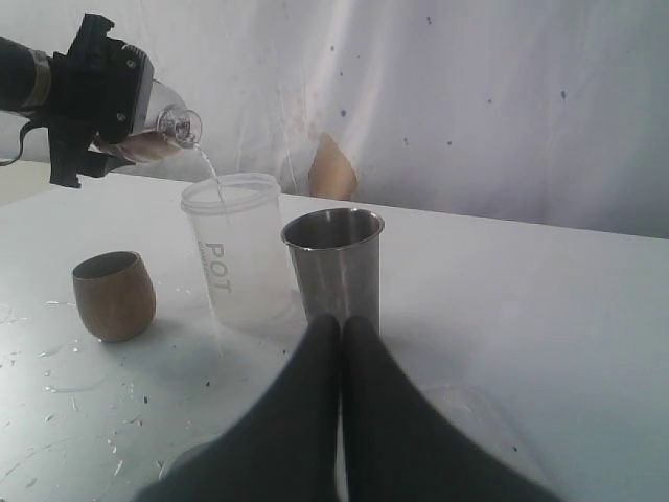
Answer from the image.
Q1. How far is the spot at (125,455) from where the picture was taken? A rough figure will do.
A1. about 39 centimetres

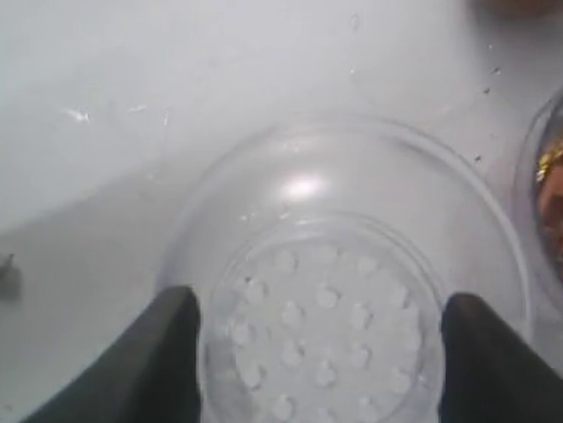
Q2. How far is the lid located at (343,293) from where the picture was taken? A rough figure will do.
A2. about 11 centimetres

